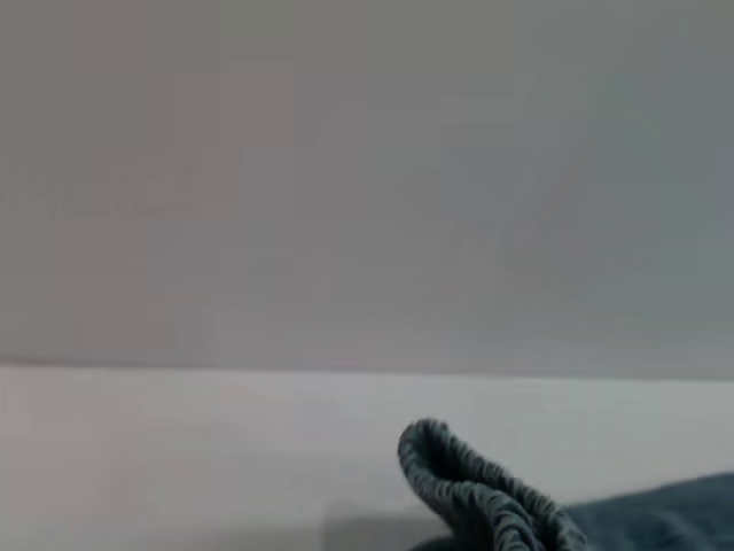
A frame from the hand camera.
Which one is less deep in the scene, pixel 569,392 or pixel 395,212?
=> pixel 395,212
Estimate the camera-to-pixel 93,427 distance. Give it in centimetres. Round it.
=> roughly 35 centimetres
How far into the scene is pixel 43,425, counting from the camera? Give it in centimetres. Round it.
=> roughly 34 centimetres
